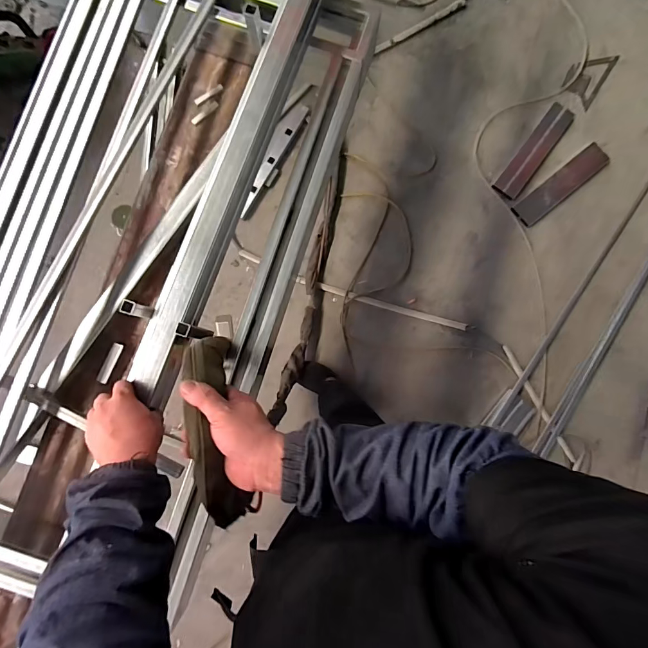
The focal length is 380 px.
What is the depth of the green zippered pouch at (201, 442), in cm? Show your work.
Endpoints: (198, 338), (233, 522)
Actual size ≈ 23.2 cm
Size in the image = sqrt((233 - 198)^2 + (522 - 338)^2) = 187 px
Distance = focal length * actual size / size in the image = 380 * 23.2 / 187 = 47.1 cm
